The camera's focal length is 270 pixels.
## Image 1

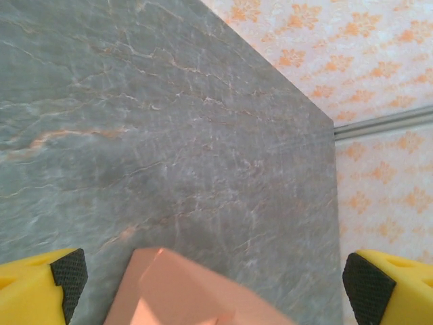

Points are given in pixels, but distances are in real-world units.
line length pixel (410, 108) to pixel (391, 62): 20.7 cm
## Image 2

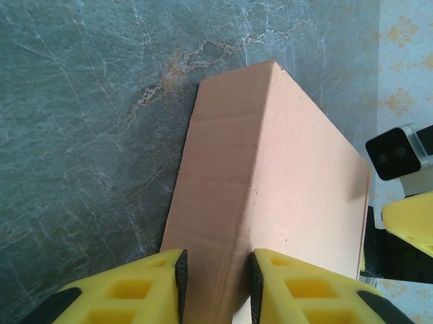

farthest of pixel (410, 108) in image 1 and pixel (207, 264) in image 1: pixel (410, 108) in image 1
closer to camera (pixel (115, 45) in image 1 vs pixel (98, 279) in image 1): pixel (98, 279) in image 1
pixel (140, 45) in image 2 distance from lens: 10.0 cm
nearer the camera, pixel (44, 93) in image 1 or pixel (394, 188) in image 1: pixel (44, 93) in image 1
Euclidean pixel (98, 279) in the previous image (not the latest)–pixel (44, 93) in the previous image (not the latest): 16.9 cm
